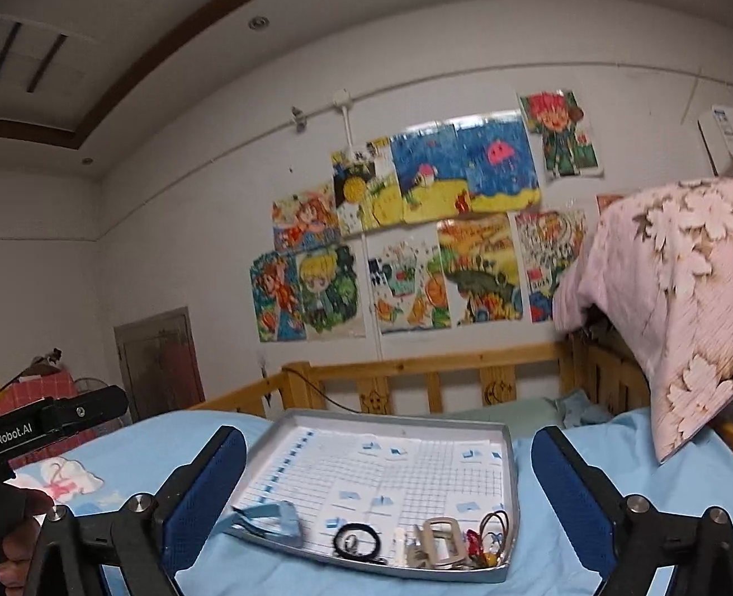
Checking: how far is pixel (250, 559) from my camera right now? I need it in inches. about 11.3 inches
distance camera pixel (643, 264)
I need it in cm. about 38.8 centimeters
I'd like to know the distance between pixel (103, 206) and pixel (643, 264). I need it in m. about 3.056 meters
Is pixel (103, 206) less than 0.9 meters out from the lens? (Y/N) N
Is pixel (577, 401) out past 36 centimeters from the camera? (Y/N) Y
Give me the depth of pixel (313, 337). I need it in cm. about 136.9 centimeters
